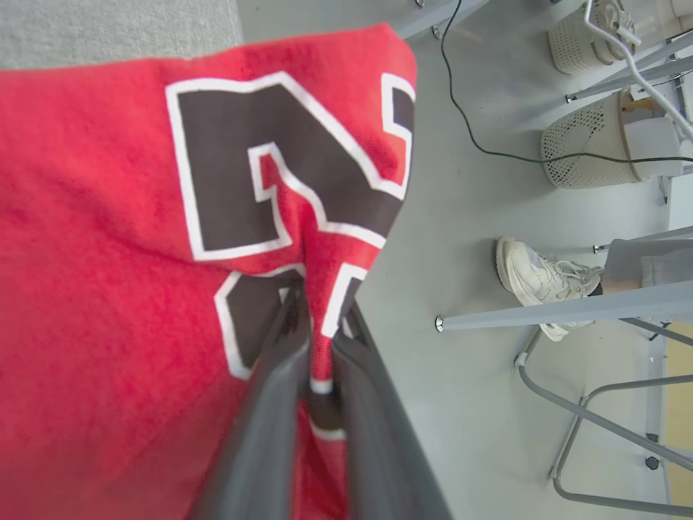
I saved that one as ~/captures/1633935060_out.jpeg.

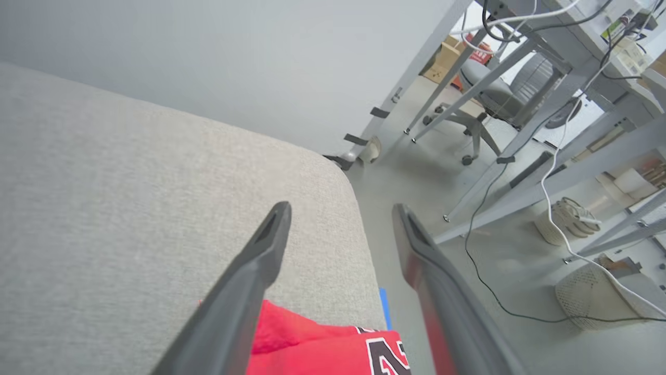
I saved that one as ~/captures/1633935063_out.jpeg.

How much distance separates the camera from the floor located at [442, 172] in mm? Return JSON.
{"value_mm": 1371}
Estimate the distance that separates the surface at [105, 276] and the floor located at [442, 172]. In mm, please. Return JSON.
{"value_mm": 1420}
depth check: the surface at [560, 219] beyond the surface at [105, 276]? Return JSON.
{"value": true}
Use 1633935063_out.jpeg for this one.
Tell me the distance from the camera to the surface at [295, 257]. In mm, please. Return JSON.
{"value_mm": 280}
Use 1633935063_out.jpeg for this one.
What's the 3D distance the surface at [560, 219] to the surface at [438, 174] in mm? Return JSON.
{"value_mm": 715}
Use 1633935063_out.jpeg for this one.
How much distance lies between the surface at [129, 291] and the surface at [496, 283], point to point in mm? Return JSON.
{"value_mm": 1142}
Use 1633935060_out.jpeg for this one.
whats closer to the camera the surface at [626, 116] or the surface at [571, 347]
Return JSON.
{"value": "surface at [626, 116]"}
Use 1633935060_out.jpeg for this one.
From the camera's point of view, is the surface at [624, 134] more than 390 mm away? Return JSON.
{"value": true}
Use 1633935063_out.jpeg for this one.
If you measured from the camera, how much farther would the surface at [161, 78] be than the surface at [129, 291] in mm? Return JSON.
{"value_mm": 308}
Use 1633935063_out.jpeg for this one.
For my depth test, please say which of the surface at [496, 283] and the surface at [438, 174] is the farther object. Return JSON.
{"value": "surface at [438, 174]"}
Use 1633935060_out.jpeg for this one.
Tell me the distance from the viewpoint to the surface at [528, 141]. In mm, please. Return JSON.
{"value_mm": 1043}
